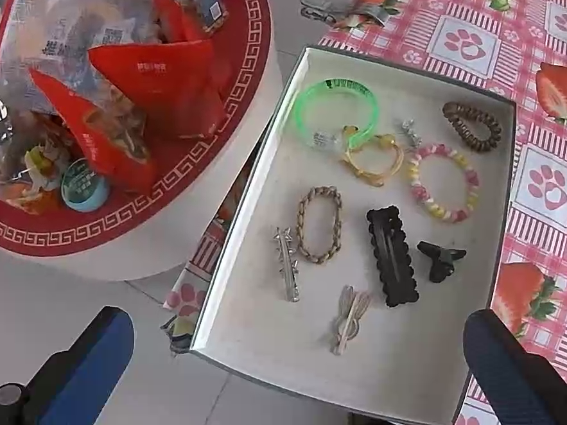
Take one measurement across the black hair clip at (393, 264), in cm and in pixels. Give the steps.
True size: about 7.9 cm
Opposite edges: (381, 208), (403, 303)
Size in pixels = sqrt((403 - 381)^2 + (303 - 208)^2) = 98 px
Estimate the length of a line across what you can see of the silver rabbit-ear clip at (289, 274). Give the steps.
True size: about 6.2 cm
Opposite edges: (281, 228), (295, 302)
Size in pixels = sqrt((295 - 281)^2 + (302 - 228)^2) = 75 px
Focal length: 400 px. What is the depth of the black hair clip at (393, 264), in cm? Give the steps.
Depth = focal length * true size / size in pixels = 400 * 7.9 / 98 = 32.2 cm
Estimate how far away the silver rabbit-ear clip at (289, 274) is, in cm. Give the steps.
Depth = focal length * true size / size in pixels = 400 * 6.2 / 75 = 33.1 cm
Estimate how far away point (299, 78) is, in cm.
36.3
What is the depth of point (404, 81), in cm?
35.6
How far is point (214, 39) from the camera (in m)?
0.664
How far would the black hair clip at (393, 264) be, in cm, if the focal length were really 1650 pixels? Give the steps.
Depth = focal length * true size / size in pixels = 1650 * 7.9 / 98 = 133.0 cm
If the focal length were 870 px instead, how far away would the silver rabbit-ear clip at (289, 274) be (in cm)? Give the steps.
Depth = focal length * true size / size in pixels = 870 * 6.2 / 75 = 71.9 cm
